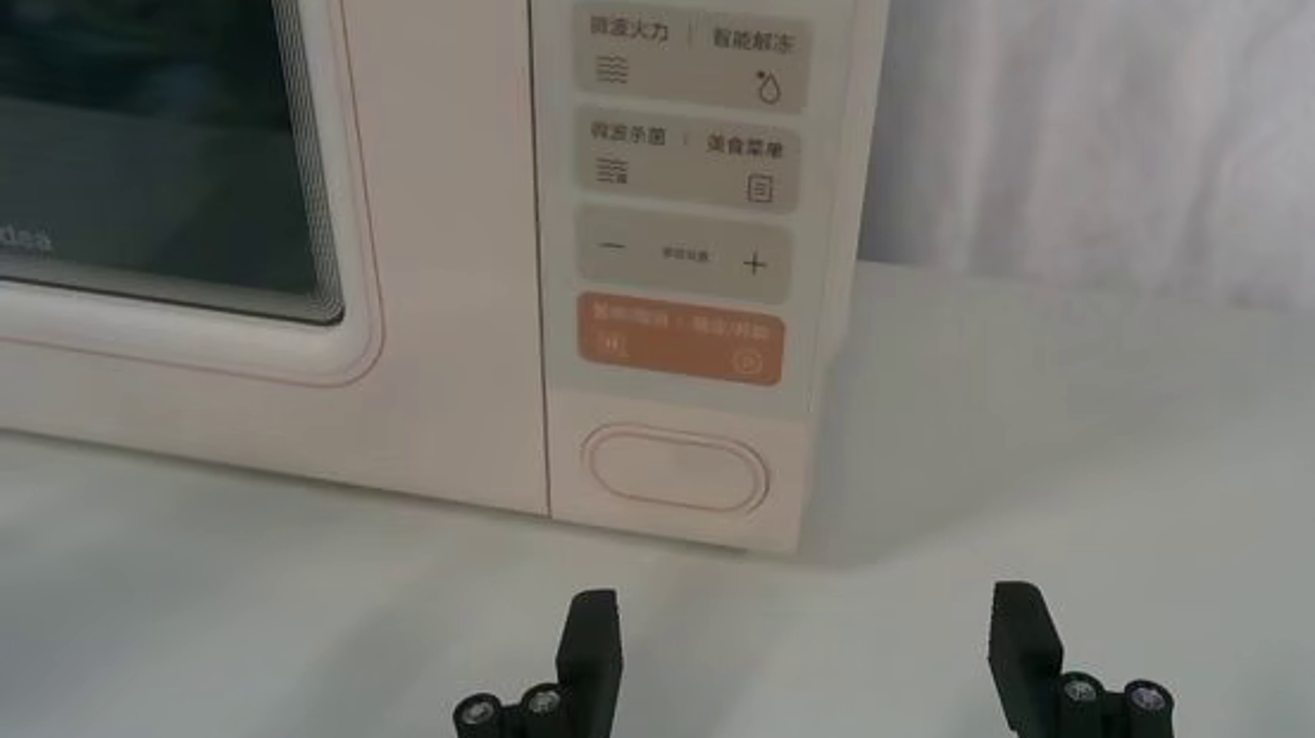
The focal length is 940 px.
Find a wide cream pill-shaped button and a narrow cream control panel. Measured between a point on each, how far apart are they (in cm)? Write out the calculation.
Wide cream pill-shaped button: pixel (680, 467), depth: about 28.2 cm
Narrow cream control panel: pixel (696, 132), depth: about 23.2 cm
Difference in the image plane: about 9.2 cm
Depth difference = 28.2 - 23.2 = 5.0 cm
Distance = sqrt(difference in the image plane^2 + depth difference^2) = sqrt(9.2^2 + 5.0^2) = 10.5 cm
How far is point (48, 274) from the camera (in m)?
0.292
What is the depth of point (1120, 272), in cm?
57.5
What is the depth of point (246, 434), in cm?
30.5
